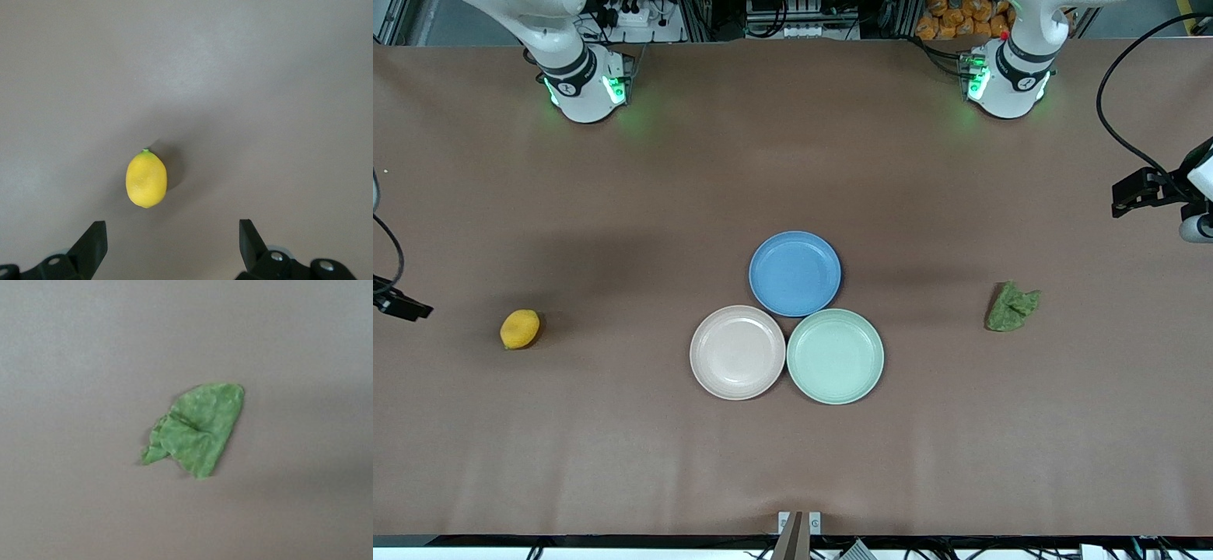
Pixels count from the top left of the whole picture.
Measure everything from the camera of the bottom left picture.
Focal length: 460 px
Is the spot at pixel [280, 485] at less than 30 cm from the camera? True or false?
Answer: False.
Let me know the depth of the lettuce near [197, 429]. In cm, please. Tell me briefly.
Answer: About 54 cm.
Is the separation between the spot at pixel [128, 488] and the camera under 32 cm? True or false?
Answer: False.
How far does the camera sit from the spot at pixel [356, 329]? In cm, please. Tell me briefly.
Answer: Depth: 54 cm.
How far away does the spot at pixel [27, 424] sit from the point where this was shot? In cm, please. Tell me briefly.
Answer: Looks like 55 cm.
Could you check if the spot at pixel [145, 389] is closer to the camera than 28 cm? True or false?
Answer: False.
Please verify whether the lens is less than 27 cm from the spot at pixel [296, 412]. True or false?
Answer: False.
